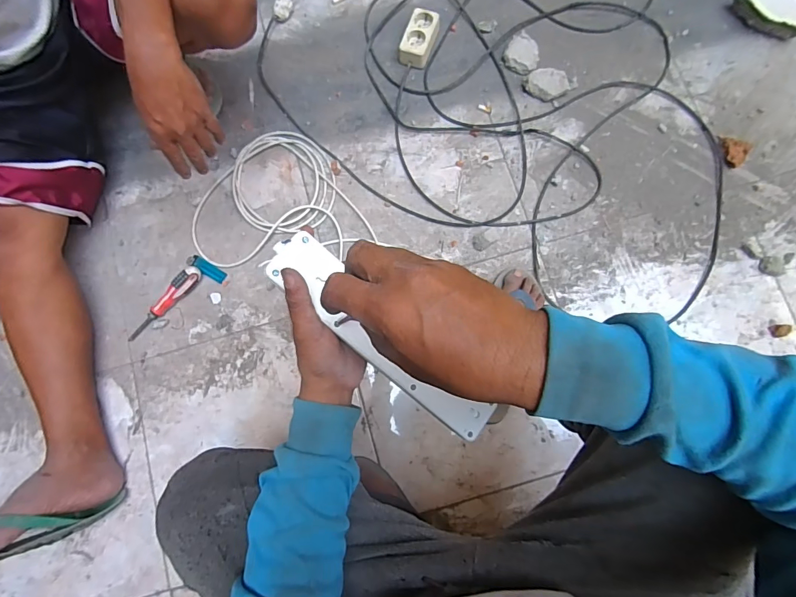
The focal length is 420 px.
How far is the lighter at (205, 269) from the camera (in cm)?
79.7
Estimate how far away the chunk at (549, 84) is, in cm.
83.4
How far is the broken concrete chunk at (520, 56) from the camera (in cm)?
85.2
